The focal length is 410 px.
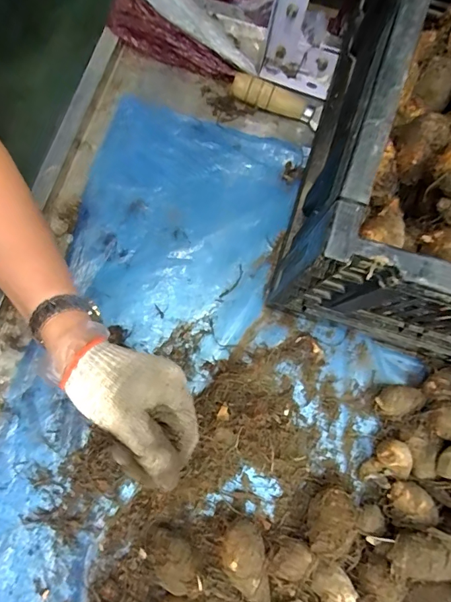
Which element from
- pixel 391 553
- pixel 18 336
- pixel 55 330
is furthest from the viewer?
pixel 18 336

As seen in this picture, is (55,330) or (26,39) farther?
(26,39)

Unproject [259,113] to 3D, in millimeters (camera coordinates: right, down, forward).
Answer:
(39, -221, 511)

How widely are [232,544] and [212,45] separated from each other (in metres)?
0.54

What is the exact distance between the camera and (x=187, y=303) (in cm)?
43.9

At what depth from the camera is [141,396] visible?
0.950 ft

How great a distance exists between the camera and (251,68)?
0.52 m

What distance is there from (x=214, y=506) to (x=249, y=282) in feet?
0.76

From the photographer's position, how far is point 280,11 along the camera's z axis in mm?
473

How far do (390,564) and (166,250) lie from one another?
364mm

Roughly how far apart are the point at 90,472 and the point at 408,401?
1.031 ft

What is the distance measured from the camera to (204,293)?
44.6cm

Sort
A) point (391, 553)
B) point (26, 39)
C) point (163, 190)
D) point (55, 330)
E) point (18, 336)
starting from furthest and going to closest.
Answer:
1. point (26, 39)
2. point (163, 190)
3. point (18, 336)
4. point (391, 553)
5. point (55, 330)

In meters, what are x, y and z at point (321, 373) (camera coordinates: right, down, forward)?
(0.100, 0.077, 0.433)

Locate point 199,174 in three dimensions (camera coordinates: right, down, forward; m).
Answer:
(-0.031, -0.144, 0.485)

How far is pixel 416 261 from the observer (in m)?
0.23

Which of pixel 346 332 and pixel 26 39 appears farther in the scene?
pixel 26 39

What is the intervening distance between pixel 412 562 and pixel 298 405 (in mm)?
160

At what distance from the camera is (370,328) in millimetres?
409

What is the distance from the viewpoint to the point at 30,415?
0.40 metres

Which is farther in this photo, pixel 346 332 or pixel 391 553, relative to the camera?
pixel 346 332

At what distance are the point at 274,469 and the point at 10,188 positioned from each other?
35.1 cm

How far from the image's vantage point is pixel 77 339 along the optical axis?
307 millimetres
